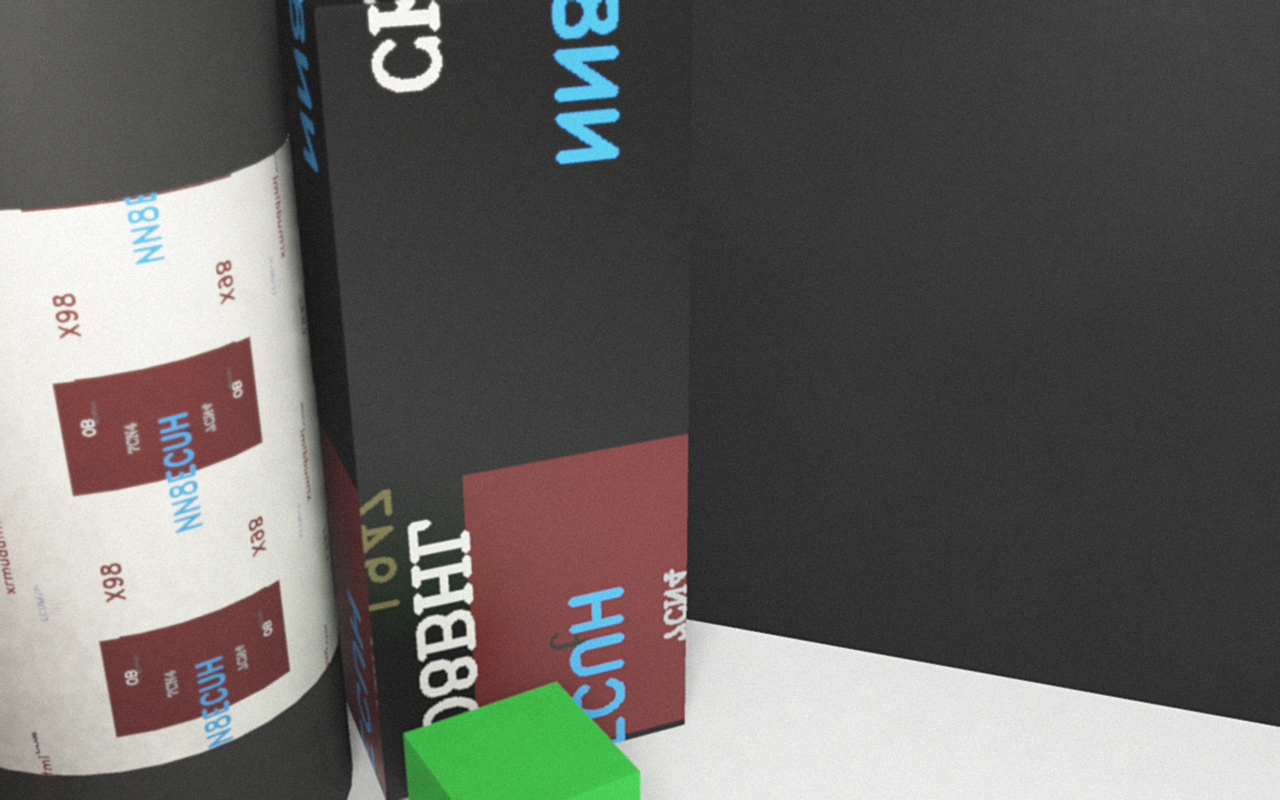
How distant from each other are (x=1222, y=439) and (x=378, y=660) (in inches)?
16.81

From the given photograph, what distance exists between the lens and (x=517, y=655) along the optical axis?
337 mm

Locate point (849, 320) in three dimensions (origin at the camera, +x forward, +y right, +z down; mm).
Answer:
(651, 94, -36)

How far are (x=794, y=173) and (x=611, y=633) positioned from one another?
336mm

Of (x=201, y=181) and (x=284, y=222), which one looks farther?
(x=284, y=222)

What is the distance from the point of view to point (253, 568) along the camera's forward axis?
0.288 meters

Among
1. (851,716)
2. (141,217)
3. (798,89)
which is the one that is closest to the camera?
(141,217)

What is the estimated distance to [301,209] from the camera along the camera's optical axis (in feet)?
1.031

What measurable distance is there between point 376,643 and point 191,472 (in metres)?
0.069

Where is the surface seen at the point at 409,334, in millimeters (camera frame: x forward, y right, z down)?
(296, -47, -13)

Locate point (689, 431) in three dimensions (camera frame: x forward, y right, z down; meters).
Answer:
(0.700, 0.024, 0.015)

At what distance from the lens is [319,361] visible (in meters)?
0.325

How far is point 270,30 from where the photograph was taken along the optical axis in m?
0.271

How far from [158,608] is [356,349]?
6.3 centimetres

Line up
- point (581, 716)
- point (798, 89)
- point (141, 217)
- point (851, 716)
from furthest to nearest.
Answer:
point (798, 89) > point (851, 716) > point (581, 716) > point (141, 217)

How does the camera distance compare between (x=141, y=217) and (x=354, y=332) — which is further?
(x=354, y=332)

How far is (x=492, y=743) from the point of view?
0.987ft

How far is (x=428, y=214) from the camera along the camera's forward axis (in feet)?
0.945

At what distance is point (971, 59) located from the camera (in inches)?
23.25

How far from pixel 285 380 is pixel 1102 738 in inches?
8.59

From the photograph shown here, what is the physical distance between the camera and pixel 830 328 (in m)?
0.656

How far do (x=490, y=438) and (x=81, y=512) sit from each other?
86 mm
